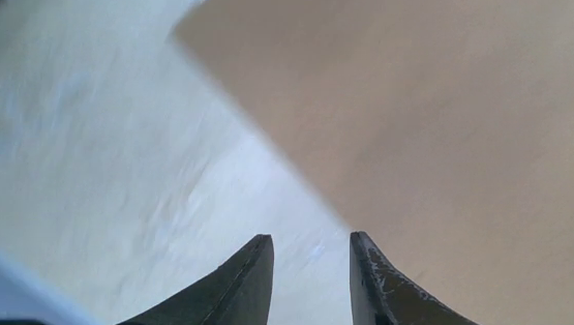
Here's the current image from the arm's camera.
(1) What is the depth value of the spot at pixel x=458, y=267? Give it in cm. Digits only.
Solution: 25.6
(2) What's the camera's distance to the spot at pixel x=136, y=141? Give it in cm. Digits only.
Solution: 24.1
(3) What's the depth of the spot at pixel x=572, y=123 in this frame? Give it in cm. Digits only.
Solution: 21.6
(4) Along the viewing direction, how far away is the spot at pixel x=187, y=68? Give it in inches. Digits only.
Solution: 8.8
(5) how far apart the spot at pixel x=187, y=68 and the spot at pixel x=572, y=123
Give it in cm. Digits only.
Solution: 19.8
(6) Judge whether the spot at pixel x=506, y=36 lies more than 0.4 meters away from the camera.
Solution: no
